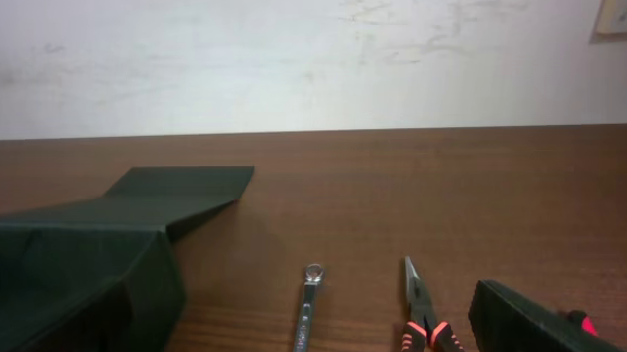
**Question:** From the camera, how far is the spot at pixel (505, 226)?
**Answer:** Seen from the camera, the spot at pixel (505, 226) lies at a depth of 14.9 inches.

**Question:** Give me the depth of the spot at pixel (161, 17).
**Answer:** The camera's distance to the spot at pixel (161, 17) comes out to 22.3 inches.

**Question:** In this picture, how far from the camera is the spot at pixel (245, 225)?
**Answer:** From where the picture was taken, the spot at pixel (245, 225) is about 16.0 inches away.

